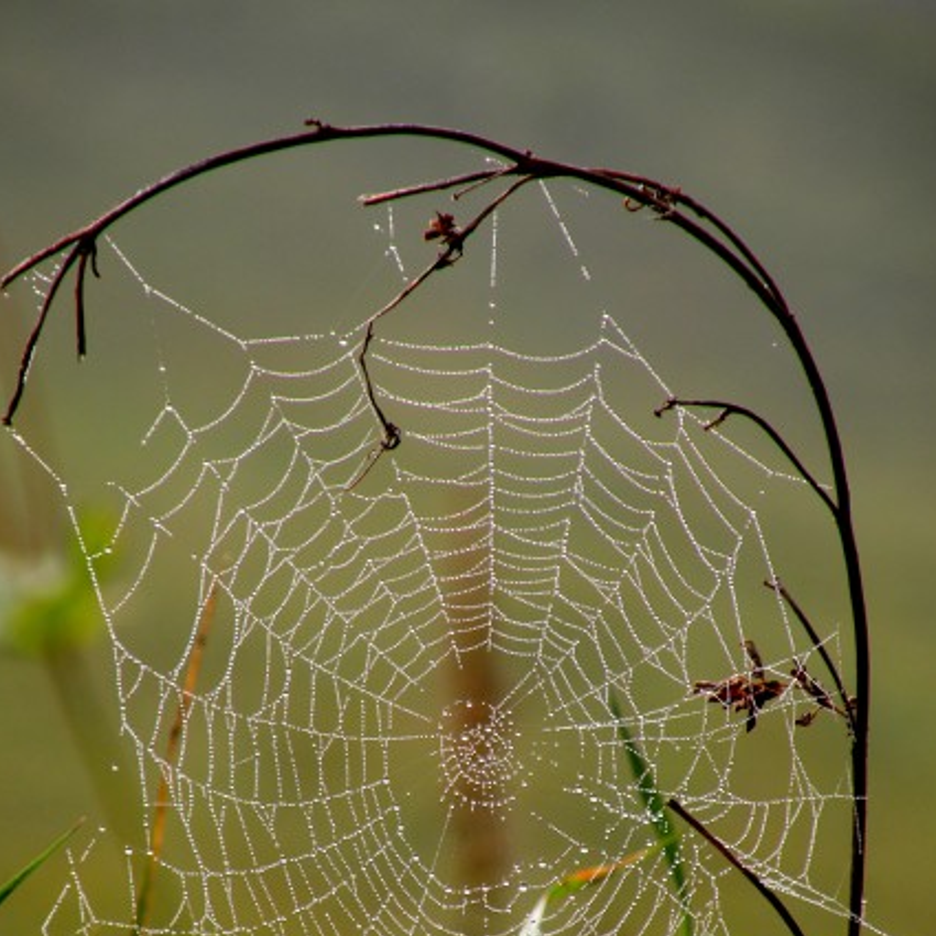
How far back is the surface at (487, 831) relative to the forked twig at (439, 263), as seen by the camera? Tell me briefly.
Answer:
By about 0.463 meters.
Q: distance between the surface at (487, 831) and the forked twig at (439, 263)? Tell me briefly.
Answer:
Looks like 0.485 meters.
